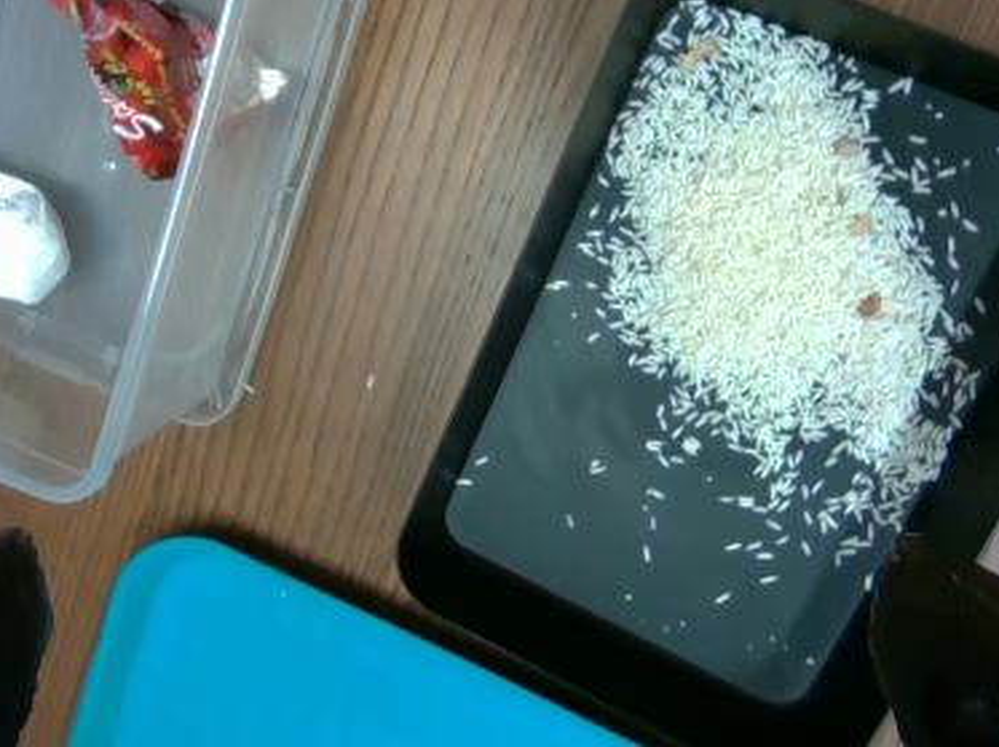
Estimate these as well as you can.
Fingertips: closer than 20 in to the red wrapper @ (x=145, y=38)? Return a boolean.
true
